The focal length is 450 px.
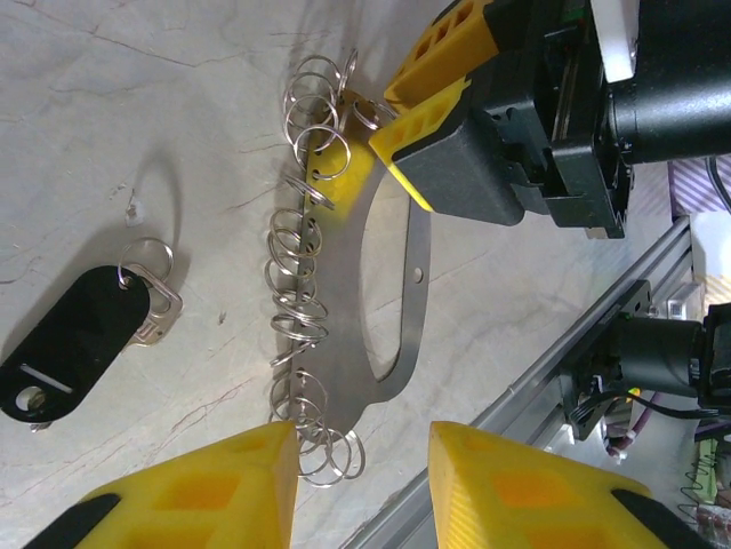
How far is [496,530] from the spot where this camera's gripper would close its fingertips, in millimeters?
41

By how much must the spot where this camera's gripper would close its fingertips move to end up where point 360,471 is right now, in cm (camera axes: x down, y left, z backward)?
(5.5, 0.0, -11.3)

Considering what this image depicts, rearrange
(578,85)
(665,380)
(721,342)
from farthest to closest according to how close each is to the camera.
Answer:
(665,380) → (721,342) → (578,85)

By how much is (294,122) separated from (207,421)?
4.64 inches

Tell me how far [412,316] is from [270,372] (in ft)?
0.277

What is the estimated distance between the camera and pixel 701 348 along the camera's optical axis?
13.19 inches

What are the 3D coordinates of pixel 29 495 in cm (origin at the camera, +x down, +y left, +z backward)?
(6.1, 9.2, -12.3)

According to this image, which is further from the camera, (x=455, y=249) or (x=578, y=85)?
(x=455, y=249)

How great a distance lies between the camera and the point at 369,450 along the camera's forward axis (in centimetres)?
20.9

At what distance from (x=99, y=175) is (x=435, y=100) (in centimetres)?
11.2

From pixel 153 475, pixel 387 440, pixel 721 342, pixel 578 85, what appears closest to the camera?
pixel 153 475

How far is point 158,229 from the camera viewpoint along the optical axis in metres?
0.146

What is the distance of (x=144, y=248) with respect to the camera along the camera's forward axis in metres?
0.143

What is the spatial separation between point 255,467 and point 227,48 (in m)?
0.147

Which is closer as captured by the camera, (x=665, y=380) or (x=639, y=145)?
(x=639, y=145)

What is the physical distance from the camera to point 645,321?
14.78 inches

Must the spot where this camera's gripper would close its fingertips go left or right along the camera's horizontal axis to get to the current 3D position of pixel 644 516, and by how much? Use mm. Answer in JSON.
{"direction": "right", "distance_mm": 36}

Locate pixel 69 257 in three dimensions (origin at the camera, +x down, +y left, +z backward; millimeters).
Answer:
(-5, 84, -129)

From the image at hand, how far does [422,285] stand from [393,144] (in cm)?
8.2

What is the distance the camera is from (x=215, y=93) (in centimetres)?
15.8

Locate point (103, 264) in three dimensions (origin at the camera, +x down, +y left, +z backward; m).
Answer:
(-0.003, 0.078, -0.135)

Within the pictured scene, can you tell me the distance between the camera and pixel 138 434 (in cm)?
14.2

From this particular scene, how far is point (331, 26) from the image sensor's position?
19.2 cm

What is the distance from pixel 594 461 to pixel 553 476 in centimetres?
38.4

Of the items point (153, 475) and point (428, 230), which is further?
point (428, 230)

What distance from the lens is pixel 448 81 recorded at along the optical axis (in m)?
0.186

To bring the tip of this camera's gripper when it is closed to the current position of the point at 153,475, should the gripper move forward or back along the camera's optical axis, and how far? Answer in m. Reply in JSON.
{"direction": "back", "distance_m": 0.024}
